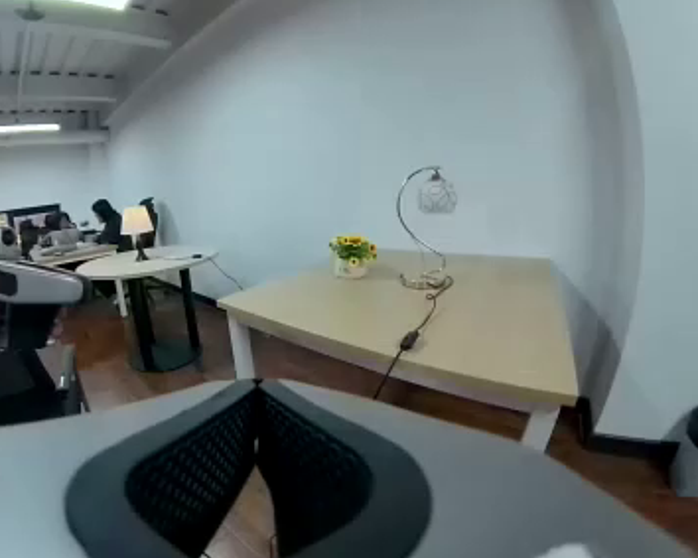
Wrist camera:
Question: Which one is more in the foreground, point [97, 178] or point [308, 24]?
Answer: point [308, 24]

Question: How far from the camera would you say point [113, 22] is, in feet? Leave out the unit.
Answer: 4.5

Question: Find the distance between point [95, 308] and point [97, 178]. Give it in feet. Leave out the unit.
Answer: 9.4

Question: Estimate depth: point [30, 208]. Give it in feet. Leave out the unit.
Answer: 9.5

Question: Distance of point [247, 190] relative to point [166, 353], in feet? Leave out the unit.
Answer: 4.3

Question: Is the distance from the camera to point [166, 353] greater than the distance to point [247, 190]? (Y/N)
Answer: N

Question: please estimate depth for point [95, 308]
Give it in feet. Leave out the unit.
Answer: 7.9

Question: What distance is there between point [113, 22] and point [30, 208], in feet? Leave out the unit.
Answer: 12.0

